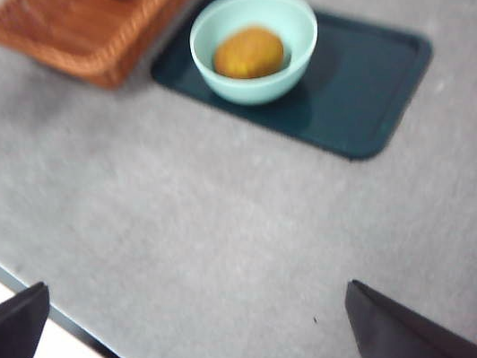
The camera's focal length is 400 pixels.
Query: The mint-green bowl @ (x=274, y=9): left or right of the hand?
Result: Right
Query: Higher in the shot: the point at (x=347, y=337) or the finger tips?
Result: The finger tips
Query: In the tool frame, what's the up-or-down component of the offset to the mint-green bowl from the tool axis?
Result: 101 mm up
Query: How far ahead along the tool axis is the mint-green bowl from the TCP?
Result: 352 mm
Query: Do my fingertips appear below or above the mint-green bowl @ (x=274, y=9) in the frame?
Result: Below
